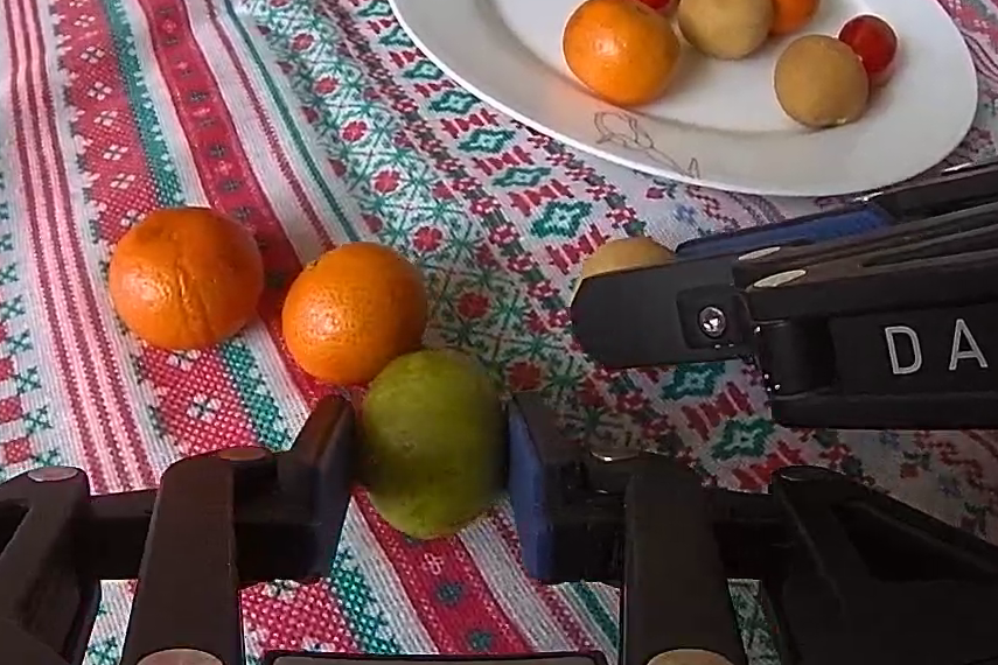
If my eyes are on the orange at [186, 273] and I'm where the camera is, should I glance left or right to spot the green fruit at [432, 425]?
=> Right.
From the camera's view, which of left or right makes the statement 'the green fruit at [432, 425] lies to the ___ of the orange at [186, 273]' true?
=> Right.
